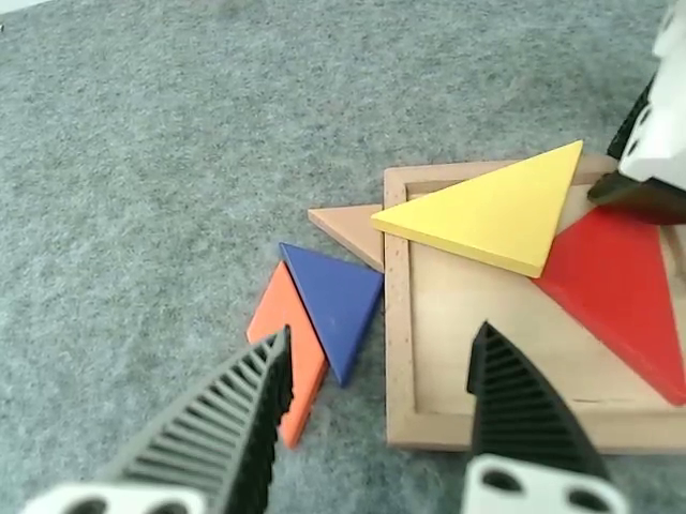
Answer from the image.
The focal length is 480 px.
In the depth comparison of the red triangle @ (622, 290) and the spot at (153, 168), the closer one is the red triangle @ (622, 290).
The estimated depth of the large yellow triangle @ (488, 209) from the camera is 192 mm.
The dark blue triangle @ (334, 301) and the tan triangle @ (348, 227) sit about 35 mm from each other.
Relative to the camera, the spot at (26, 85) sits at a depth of 306 mm.
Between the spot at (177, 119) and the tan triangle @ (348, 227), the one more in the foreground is the tan triangle @ (348, 227).
